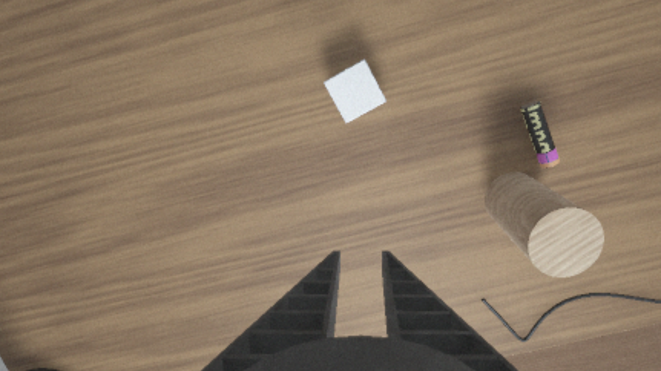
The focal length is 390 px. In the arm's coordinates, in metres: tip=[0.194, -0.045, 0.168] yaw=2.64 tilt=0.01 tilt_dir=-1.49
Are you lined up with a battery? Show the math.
Battery: pixel (540, 134)
Spot straight below the gripper: (361, 179)
Error right in the image ≈ 0.134 m
Error up in the image ≈ 0.039 m
Image right, in the arm's axes = (cos(yaw), sin(yaw)) = (cos(2.64), sin(2.64)) = (-0.877, 0.481)
Image up, in the arm's axes = (-sin(yaw), cos(yaw)) = (-0.481, -0.877)
Move = error right × image right + error up × image up = 0.134 × (-0.877, 0.481) + 0.039 × (-0.481, -0.877) = (-0.136, 0.030) m
Target = tip + move = (0.194, -0.045) + (-0.136, 0.030) = (0.058, -0.015) m
Length of the move = √((-0.136)² + 0.030²) = 0.139 m
Lined up (within 0.02 m)? 0.139 ≥ 0.02, so no
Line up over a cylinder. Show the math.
Cylinder: pixel (545, 224)
Spot straight below the gripper: (361, 179)
Error right in the image ≈ 0.109 m
Error up in the image ≈ -0.004 m
Image right, in the arm's axes = (cos(yaw), sin(yaw)) = (cos(2.64), sin(2.64)) = (-0.877, 0.481)
Image up, in the arm's axes = (-sin(yaw), cos(yaw)) = (-0.481, -0.877)
Move = error right × image right + error up × image up = 0.109 × (-0.877, 0.481) + (-0.004) × (-0.481, -0.877) = (-0.094, 0.056) m
Target = tip + move = (0.194, -0.045) + (-0.094, 0.056) = (0.100, 0.011) m
Length of the move = √((-0.094)² + 0.056²) = 0.109 m
Lined up before the move (within 0.02 m)? 0.109 ≥ 0.02, so no
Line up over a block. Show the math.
Block: pixel (355, 91)
Spot straight below the gripper: (361, 179)
Error right in the image ≈ -0.005 m
Error up in the image ≈ 0.071 m
Image right, in the arm's axes = (cos(yaw), sin(yaw)) = (cos(2.64), sin(2.64)) = (-0.877, 0.481)
Image up, in the arm's axes = (-sin(yaw), cos(yaw)) = (-0.481, -0.877)
Move = error right × image right + error up × image up = -0.005 × (-0.877, 0.481) + 0.071 × (-0.481, -0.877) = (-0.030, -0.065) m
Target = tip + move = (0.194, -0.045) + (-0.030, -0.065) = (0.164, -0.110) m
Length of the move = √((-0.030)² + (-0.065)²) = 0.072 m
Lined up before the move (within 0.02 m)? 0.072 ≥ 0.02, so no
